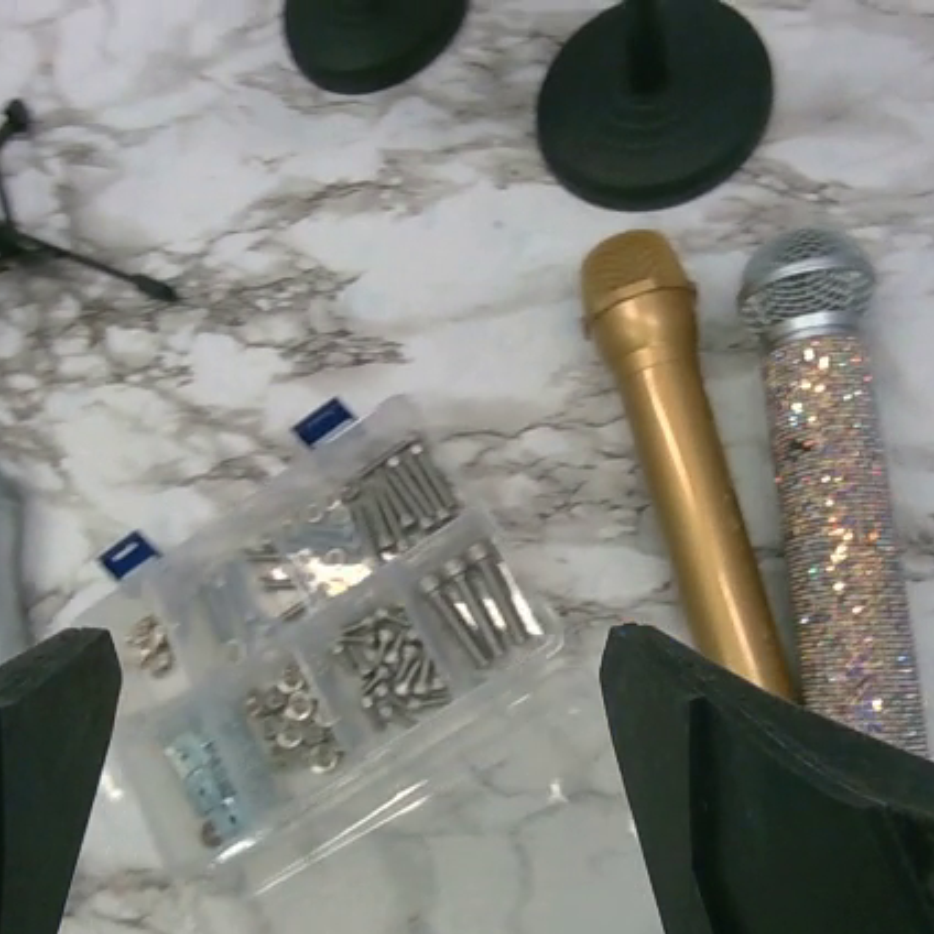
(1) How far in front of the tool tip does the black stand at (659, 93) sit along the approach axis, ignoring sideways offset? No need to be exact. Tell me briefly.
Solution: Something like 33 cm.
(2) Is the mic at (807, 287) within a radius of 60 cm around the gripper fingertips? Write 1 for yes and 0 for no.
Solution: 1
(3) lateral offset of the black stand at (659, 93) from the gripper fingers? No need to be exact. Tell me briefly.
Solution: Maybe 13 cm to the right.
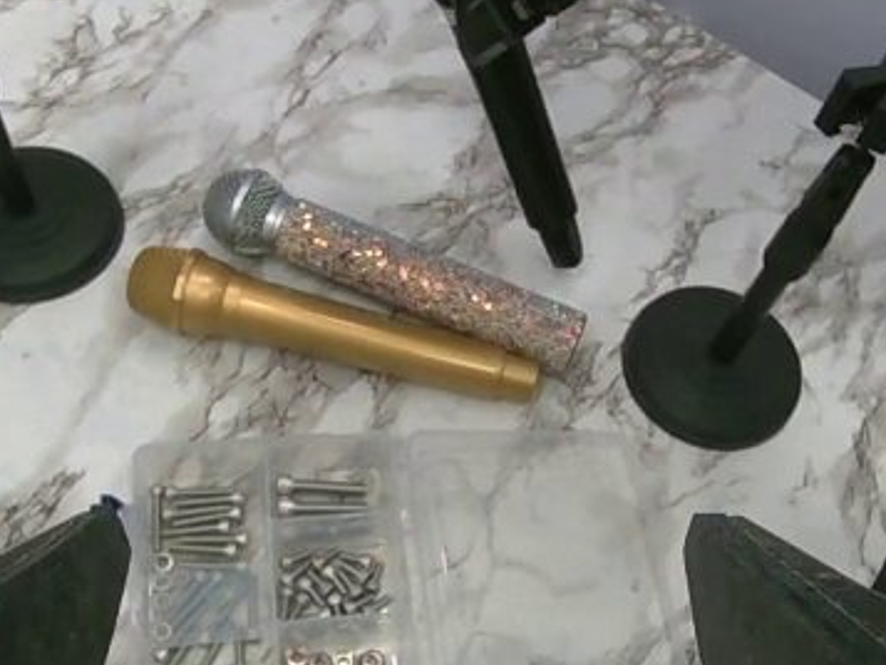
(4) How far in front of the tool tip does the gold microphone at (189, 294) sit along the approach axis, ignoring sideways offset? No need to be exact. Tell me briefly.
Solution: Something like 31 cm.
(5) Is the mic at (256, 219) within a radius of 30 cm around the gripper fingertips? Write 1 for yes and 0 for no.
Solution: 0
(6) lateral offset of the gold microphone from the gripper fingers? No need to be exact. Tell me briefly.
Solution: Maybe 14 cm to the left.
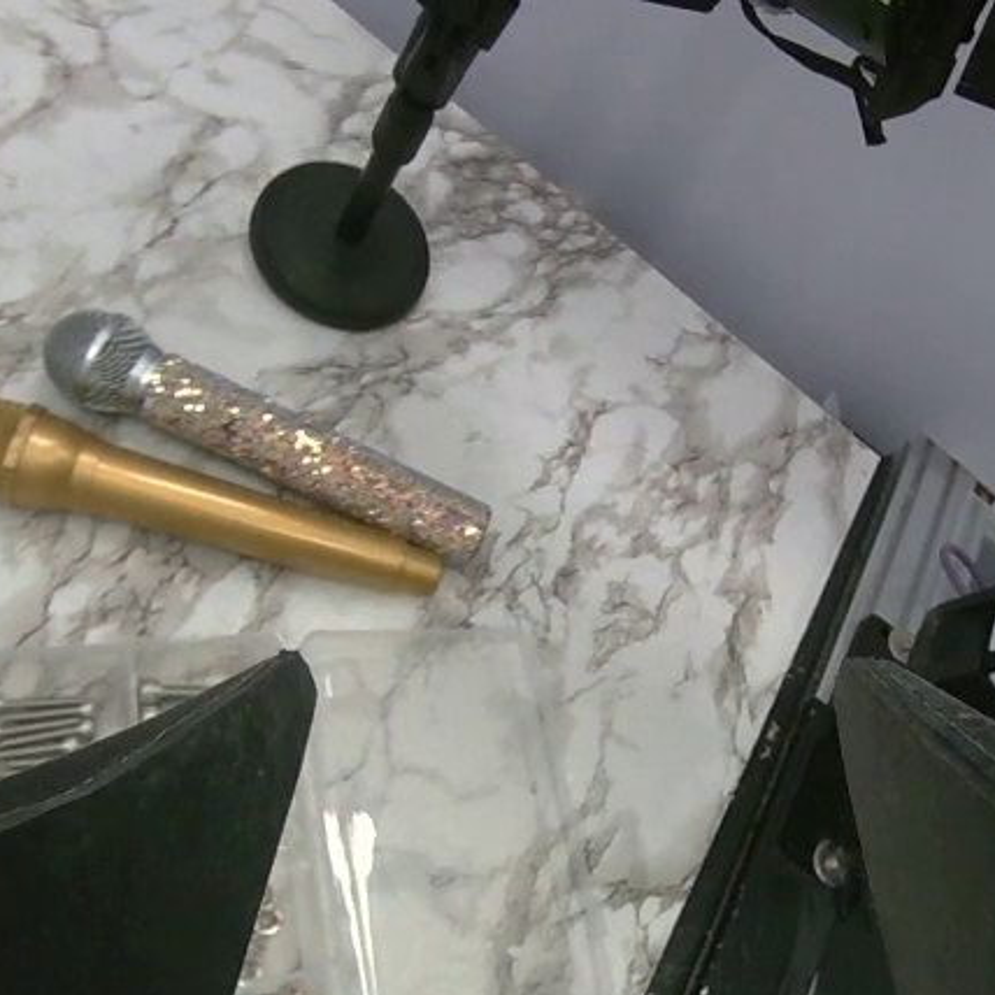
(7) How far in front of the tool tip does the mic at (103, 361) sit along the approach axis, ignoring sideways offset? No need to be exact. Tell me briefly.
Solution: Something like 28 cm.
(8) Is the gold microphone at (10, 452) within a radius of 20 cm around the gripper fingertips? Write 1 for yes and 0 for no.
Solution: 0
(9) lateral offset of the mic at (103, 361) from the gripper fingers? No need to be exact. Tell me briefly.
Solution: Maybe 24 cm to the left.
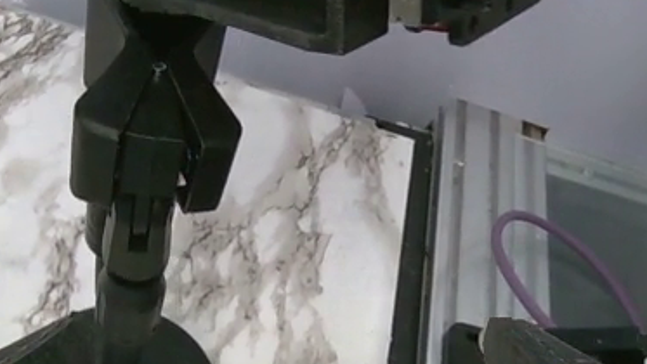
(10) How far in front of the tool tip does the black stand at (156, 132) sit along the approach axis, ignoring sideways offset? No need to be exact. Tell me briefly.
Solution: Something like 5 cm.
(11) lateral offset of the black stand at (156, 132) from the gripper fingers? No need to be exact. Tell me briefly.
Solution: Maybe 3 cm to the left.
